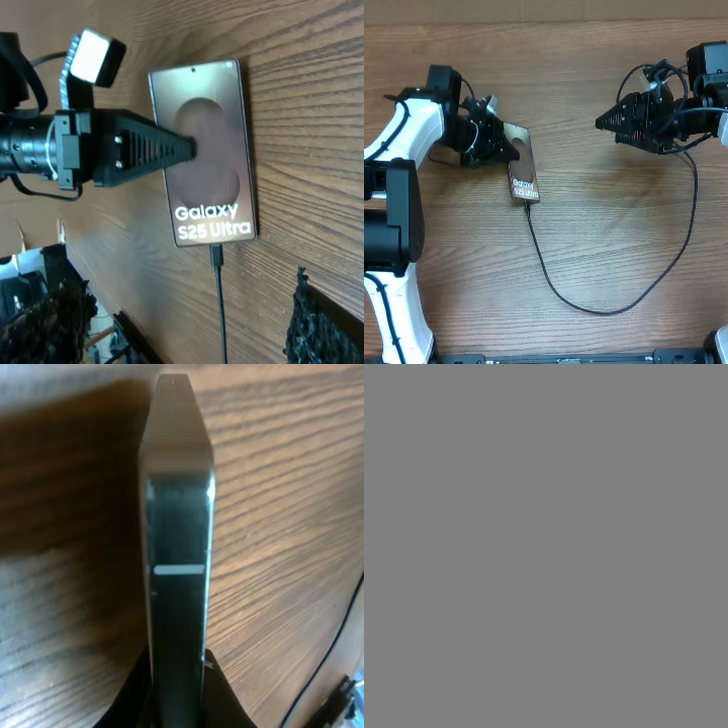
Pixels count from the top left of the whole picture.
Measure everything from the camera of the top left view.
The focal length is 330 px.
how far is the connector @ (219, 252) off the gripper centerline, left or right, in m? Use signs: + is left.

-0.025

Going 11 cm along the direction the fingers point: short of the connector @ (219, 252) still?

yes

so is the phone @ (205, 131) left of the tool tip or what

no

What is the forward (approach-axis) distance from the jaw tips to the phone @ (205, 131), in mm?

210

